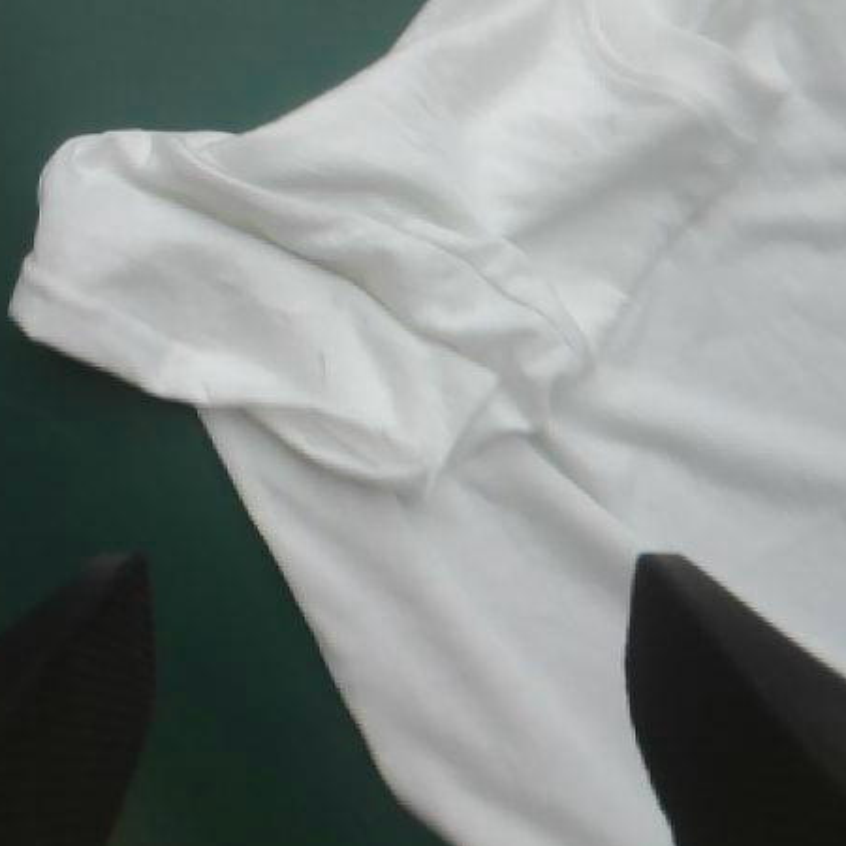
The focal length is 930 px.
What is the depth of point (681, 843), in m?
0.104
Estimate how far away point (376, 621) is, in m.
0.283
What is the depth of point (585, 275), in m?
0.316
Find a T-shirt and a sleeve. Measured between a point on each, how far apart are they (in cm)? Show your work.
T-shirt: pixel (615, 275), depth ≈ 31.7 cm
Sleeve: pixel (352, 271), depth ≈ 31.2 cm
Offset across the image ≈ 9.0 cm
Depth offset = 31.7 - 31.2 = 0.5 cm
Total distance = sqrt(offset across the image^2 + depth offset^2) = sqrt(9.0^2 + 0.5^2) = 9.0 cm
